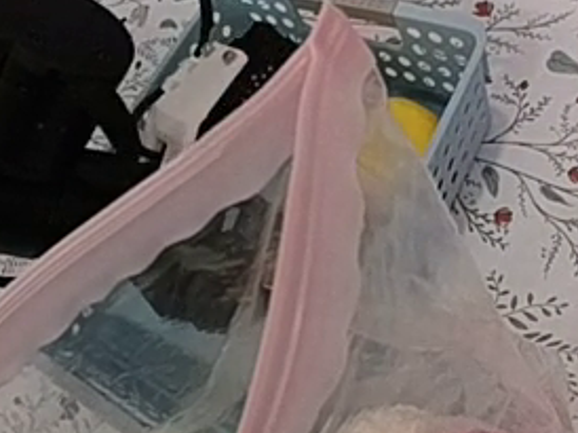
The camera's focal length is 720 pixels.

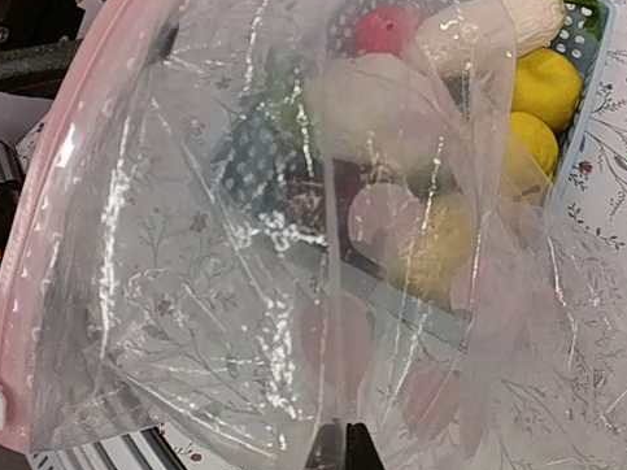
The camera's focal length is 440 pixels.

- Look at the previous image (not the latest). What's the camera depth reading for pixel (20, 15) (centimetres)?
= 24.7
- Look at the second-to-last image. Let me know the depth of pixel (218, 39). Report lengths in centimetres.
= 51.5
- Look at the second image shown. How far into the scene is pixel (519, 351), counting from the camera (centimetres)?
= 24.9
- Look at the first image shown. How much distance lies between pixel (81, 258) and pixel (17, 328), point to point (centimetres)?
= 1.7
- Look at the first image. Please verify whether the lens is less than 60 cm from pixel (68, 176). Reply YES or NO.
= YES
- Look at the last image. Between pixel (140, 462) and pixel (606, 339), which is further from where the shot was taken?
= pixel (140, 462)
